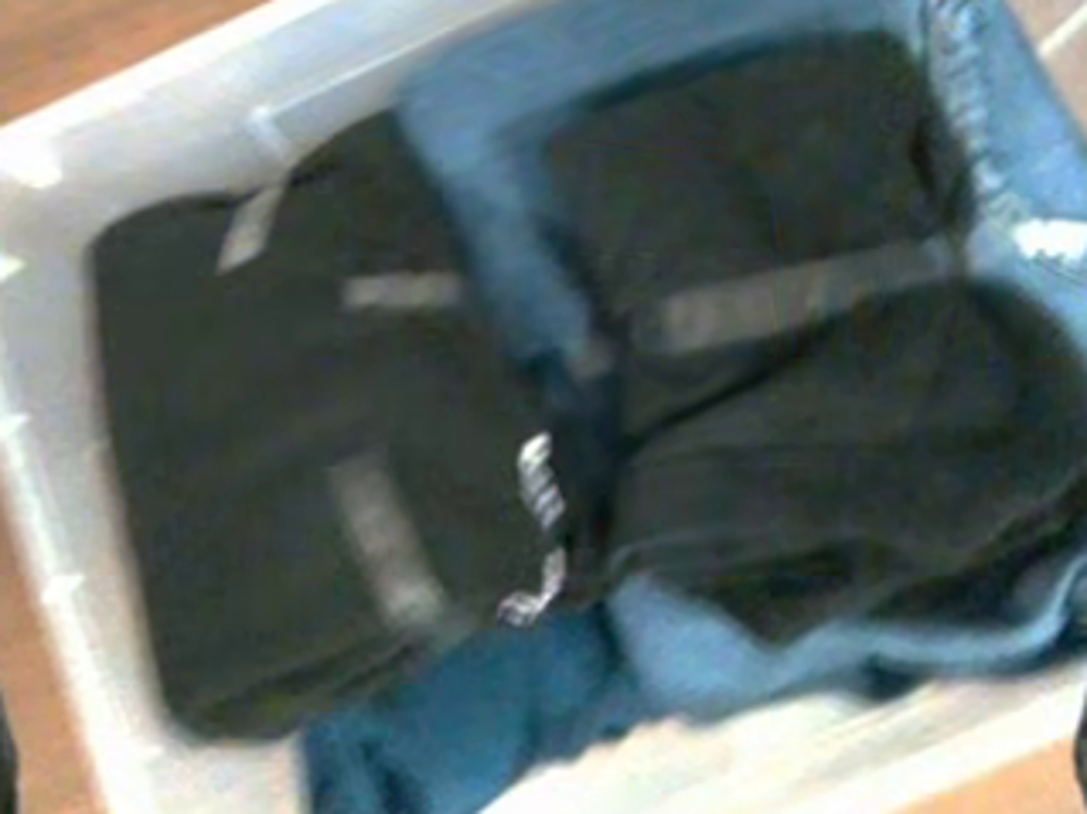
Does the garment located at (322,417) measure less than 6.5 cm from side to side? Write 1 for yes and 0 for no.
0
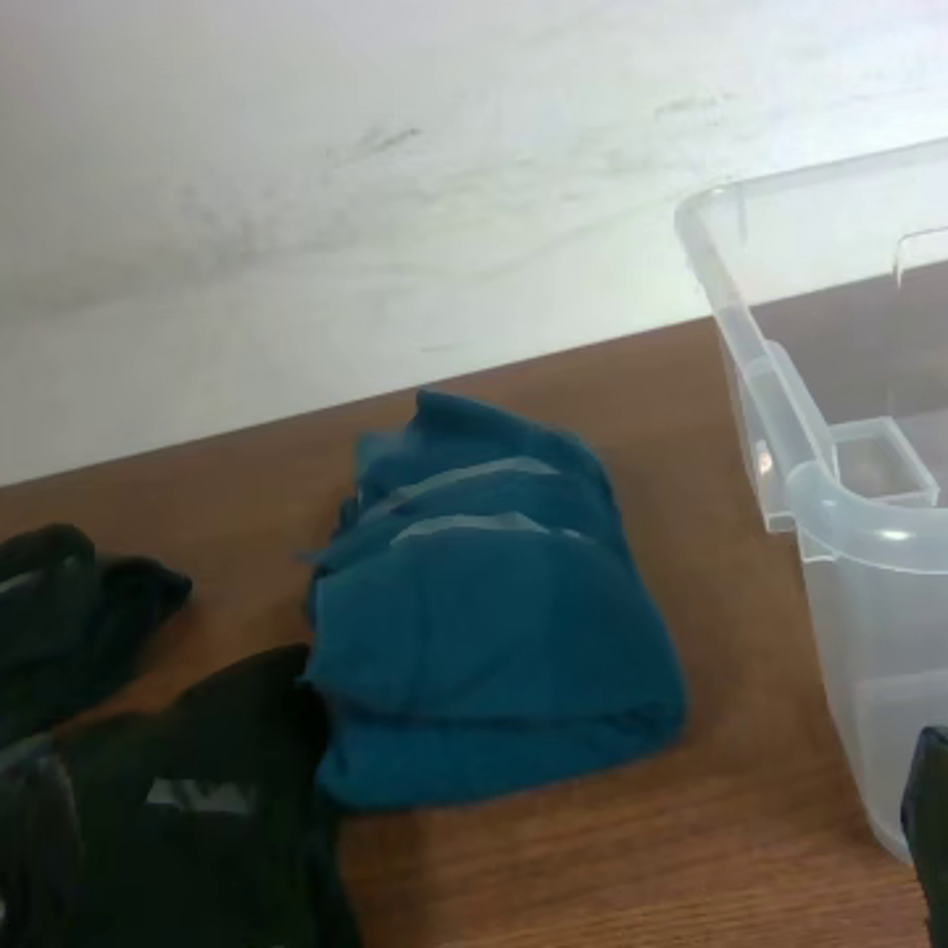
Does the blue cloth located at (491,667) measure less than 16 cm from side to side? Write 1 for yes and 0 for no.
1
